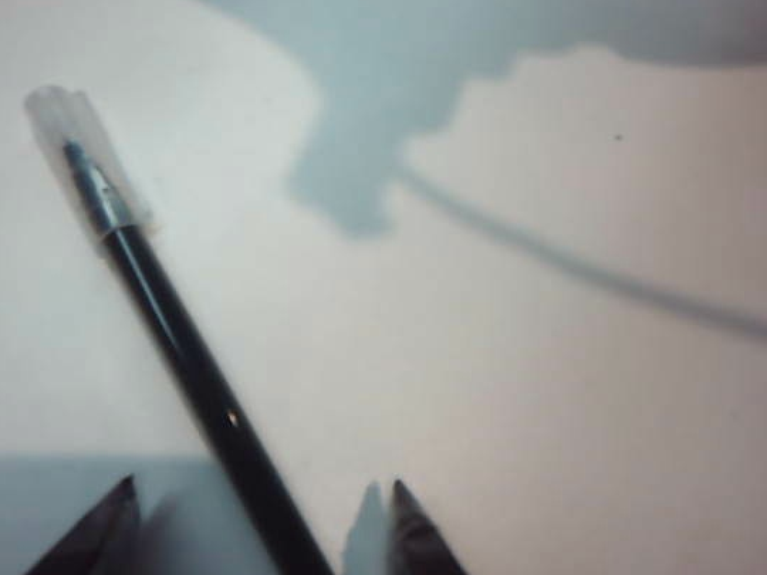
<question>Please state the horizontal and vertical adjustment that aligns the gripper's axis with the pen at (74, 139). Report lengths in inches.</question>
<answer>1.7 inches left / 1.3 inches up.</answer>
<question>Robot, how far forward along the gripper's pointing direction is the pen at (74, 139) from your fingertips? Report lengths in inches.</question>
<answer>2.6 inches forward.</answer>
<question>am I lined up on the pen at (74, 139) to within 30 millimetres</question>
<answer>No</answer>
